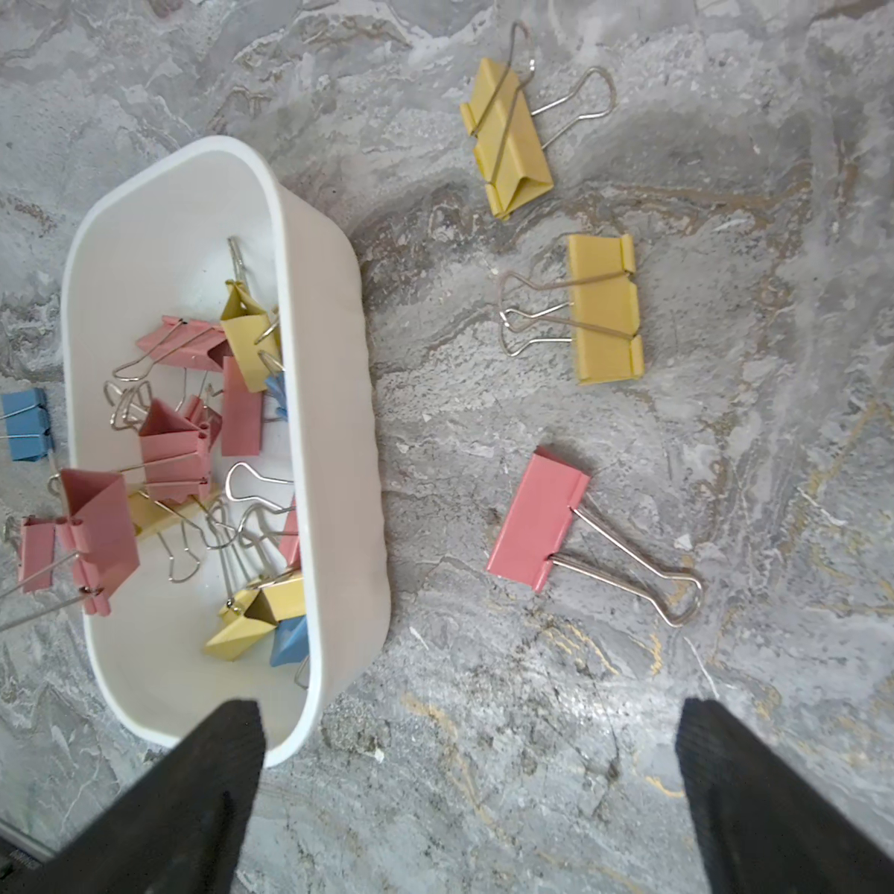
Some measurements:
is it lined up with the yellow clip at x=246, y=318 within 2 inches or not no
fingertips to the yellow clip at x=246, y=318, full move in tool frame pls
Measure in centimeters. The hand-frame displacement from the fingertips to the yellow clip at x=246, y=318 is 10.5 centimeters to the left, 3.3 centimeters up and 16.3 centimeters forward.
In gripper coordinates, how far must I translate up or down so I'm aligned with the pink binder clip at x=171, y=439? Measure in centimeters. The up/down offset of the pink binder clip at x=171, y=439 from the tool axis, in gripper coordinates, is 2.6 centimeters down.
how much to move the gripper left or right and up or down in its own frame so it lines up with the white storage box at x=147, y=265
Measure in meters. The in-plane displacement from the gripper axis to the white storage box at x=147, y=265 amounts to 0.186 meters to the left and 0.044 meters up.
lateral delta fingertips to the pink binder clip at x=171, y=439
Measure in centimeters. Roughly 15.7 centimeters to the left for the pink binder clip at x=171, y=439.
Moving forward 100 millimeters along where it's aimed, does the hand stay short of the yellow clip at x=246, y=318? yes
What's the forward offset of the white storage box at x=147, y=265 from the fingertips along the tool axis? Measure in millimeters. Approximately 229 millimeters.
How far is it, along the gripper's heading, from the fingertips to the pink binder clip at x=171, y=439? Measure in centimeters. The pink binder clip at x=171, y=439 is 16.7 centimeters ahead.
